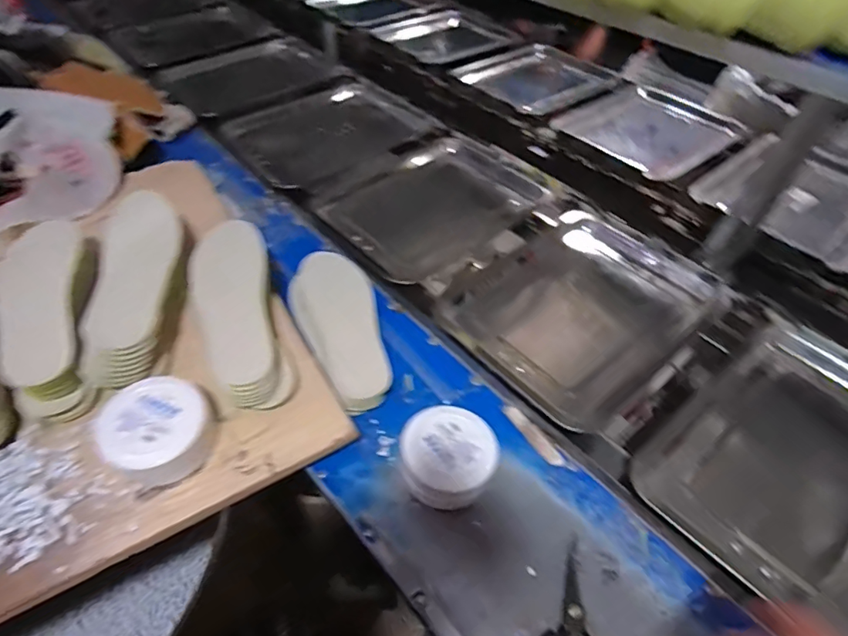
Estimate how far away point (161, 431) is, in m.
0.478
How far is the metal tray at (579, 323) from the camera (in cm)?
69.4
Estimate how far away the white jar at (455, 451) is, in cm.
55.1
